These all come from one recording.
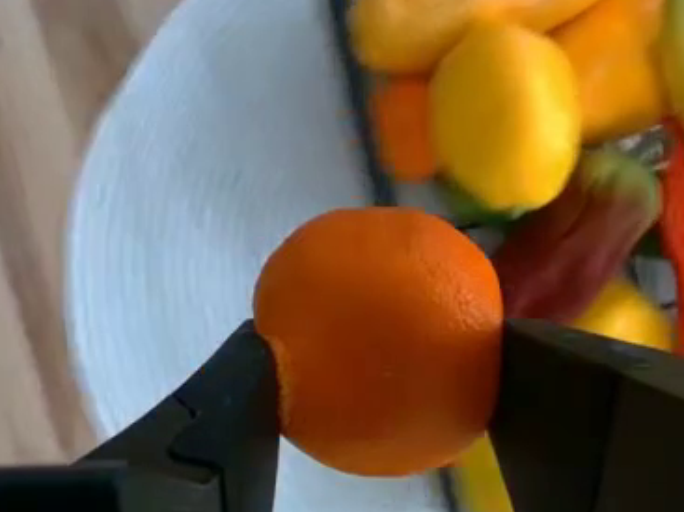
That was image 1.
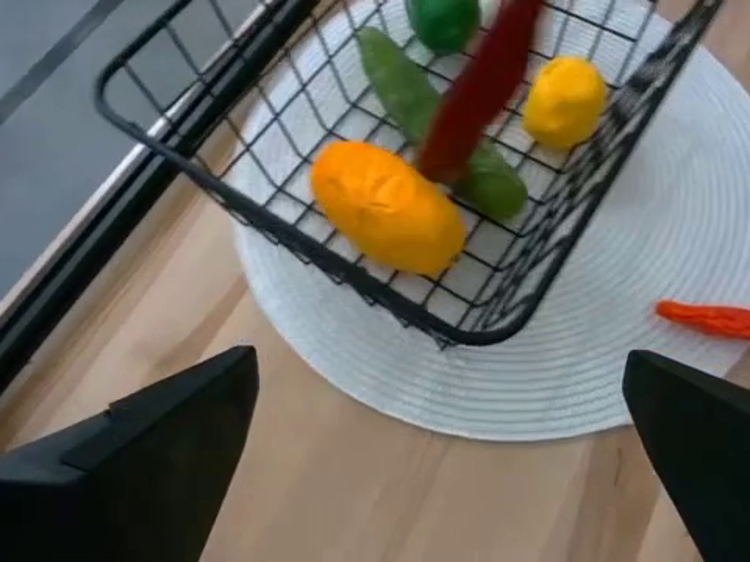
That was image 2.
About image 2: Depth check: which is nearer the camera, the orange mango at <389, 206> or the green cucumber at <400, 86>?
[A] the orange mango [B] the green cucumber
[A] the orange mango
